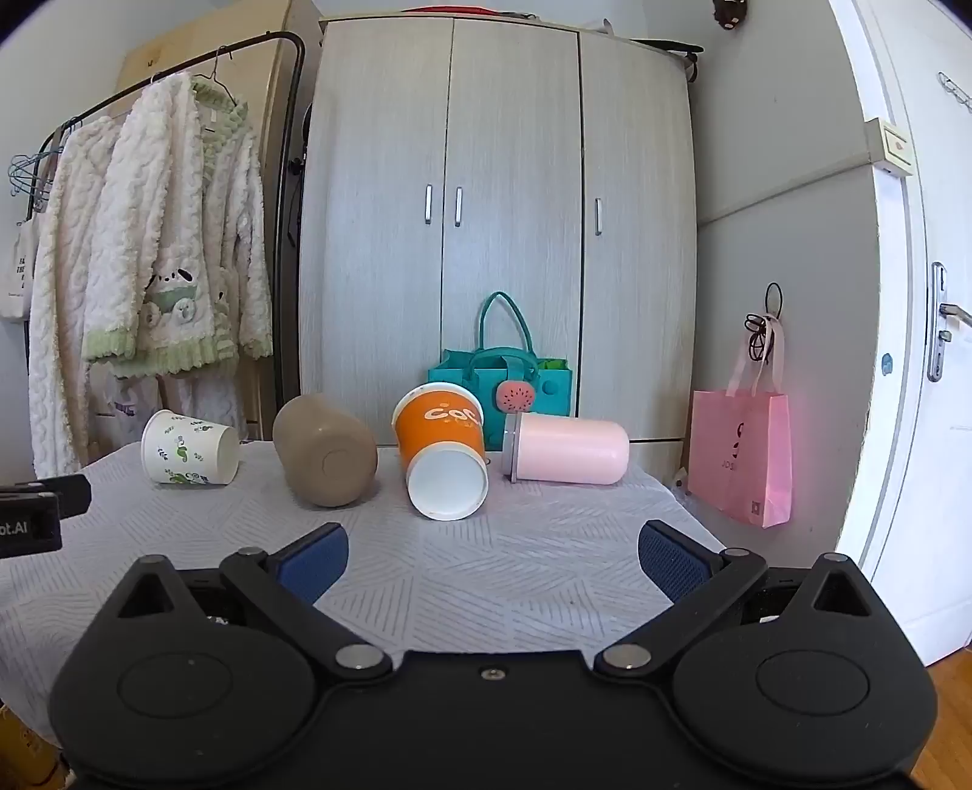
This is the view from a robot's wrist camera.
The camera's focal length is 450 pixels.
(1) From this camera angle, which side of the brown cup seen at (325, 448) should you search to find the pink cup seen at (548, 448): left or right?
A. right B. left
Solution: A.
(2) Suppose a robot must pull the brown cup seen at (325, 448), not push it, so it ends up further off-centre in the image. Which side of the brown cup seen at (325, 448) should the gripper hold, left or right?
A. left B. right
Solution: A.
